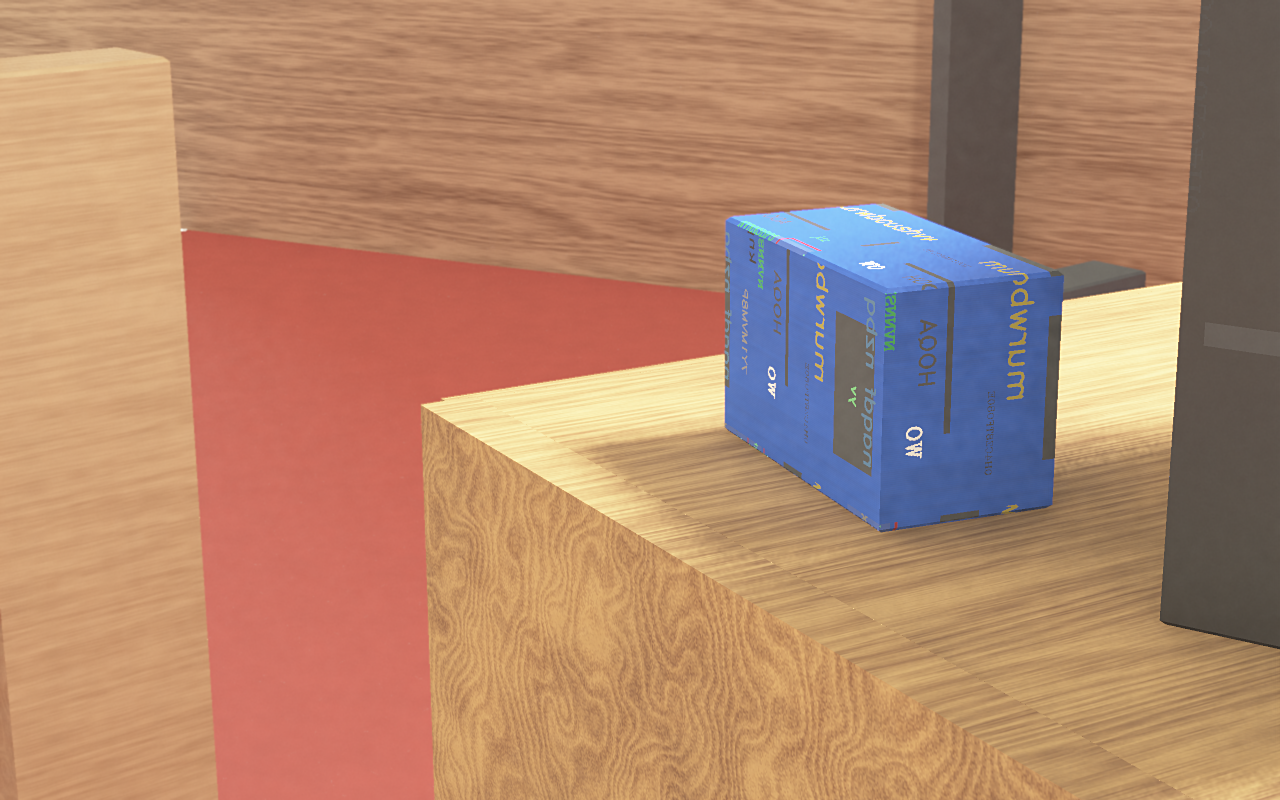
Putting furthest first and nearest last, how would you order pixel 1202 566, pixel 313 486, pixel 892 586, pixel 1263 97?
1. pixel 313 486
2. pixel 892 586
3. pixel 1202 566
4. pixel 1263 97

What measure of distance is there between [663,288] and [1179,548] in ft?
14.636

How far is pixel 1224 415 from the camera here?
1.123 feet

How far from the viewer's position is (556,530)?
428 millimetres

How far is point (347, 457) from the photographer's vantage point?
11.995 ft

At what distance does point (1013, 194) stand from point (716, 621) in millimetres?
4101

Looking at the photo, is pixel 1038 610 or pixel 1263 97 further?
pixel 1038 610

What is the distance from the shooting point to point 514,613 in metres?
0.452

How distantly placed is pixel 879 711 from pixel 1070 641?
36 mm

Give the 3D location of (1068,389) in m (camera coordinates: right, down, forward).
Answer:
(0.096, -0.002, 0.490)

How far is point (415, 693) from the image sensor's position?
2.733m

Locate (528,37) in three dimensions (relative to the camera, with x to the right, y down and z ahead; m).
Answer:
(-0.247, -0.802, 4.832)

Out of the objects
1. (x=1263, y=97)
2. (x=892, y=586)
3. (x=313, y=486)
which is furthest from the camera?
(x=313, y=486)

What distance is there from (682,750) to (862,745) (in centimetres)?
6.0

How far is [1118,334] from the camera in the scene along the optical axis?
21.11 inches

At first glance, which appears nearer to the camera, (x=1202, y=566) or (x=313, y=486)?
(x=1202, y=566)

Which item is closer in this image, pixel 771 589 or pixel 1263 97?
pixel 1263 97

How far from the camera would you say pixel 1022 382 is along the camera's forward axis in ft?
1.321

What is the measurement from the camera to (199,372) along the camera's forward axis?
13.670ft

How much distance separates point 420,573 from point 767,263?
2.738 m

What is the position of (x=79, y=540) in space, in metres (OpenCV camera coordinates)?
(-0.479, 0.120, 1.869)

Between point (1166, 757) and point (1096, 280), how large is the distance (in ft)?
10.238

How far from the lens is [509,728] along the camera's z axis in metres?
0.462
